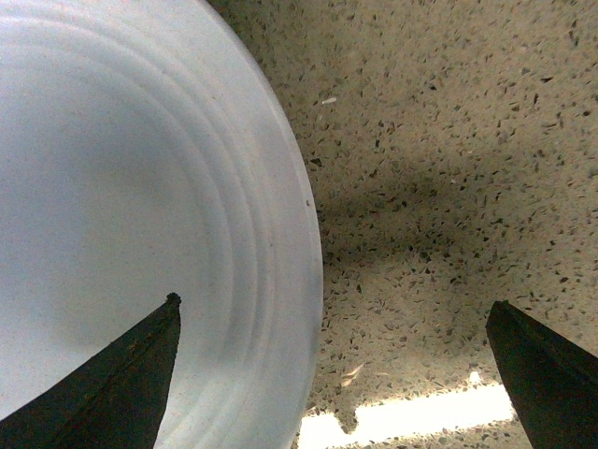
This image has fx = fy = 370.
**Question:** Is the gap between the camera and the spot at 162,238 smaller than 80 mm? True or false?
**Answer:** false

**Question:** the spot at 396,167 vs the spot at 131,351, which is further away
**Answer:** the spot at 396,167

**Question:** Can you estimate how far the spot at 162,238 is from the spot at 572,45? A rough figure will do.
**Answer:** 150 mm

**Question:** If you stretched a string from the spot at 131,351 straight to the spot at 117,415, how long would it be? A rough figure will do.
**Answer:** 12 mm

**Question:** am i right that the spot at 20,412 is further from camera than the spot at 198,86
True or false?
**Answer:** false

